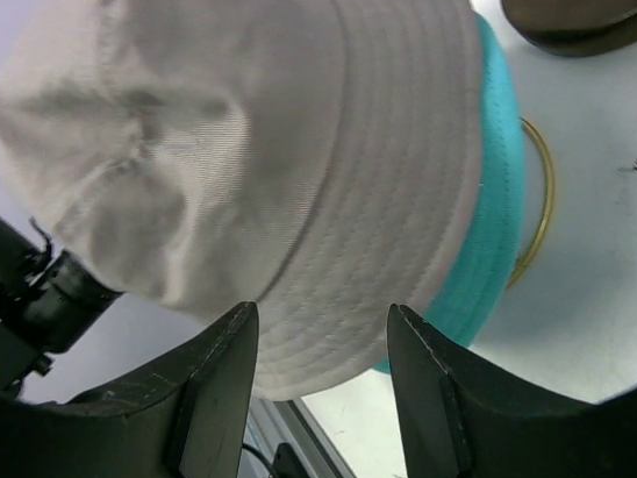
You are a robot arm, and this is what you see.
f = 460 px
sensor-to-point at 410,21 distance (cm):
18.7
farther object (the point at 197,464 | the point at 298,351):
point at 298,351
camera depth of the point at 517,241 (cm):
18.2
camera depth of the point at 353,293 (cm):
18.1
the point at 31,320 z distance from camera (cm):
34.3
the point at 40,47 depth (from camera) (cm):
16.4
